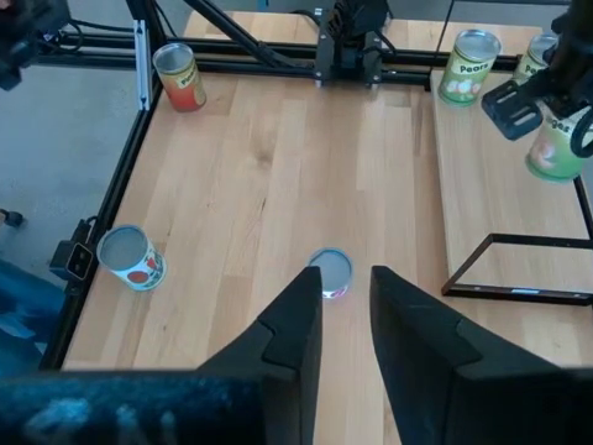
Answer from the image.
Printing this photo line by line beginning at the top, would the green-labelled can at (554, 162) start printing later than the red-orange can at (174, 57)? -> Yes
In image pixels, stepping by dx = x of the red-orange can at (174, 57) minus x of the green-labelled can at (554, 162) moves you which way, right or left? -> Left
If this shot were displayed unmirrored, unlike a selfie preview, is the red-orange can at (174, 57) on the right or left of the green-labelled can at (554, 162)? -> Left
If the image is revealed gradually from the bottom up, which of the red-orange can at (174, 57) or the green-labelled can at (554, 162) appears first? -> The green-labelled can
